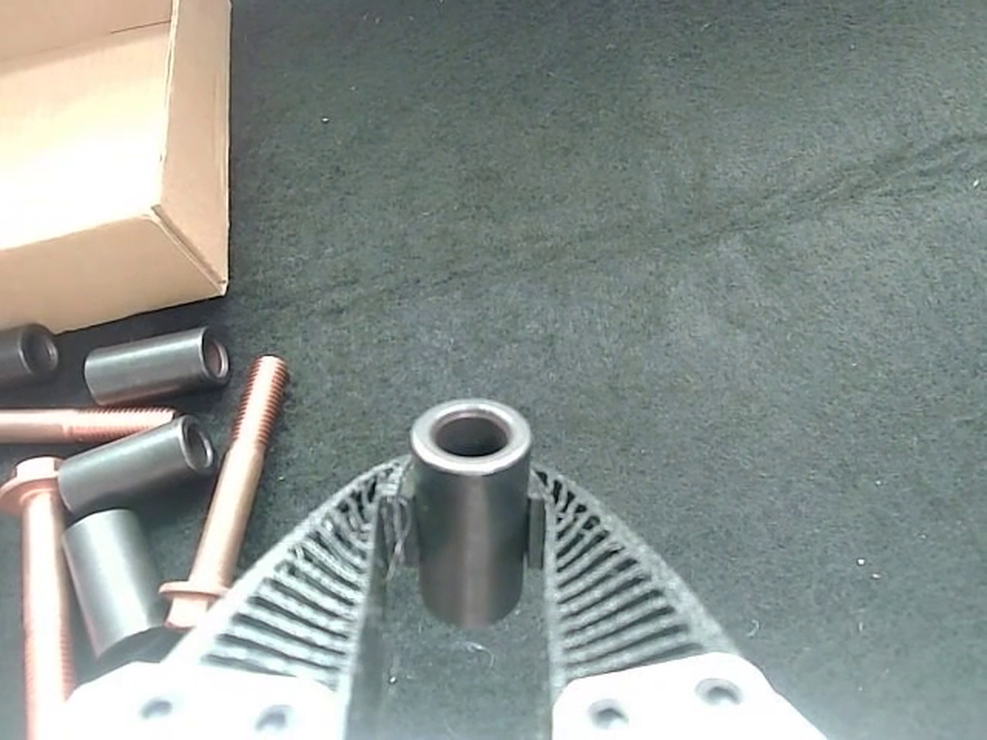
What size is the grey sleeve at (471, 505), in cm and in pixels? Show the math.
Physical size: about 4.1 cm
Opposite edges: (471, 400), (471, 626)
Size in the image = 626 - 400 = 226 px
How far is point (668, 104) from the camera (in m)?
0.240
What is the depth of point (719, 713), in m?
0.074
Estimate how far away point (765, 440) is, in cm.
18.3
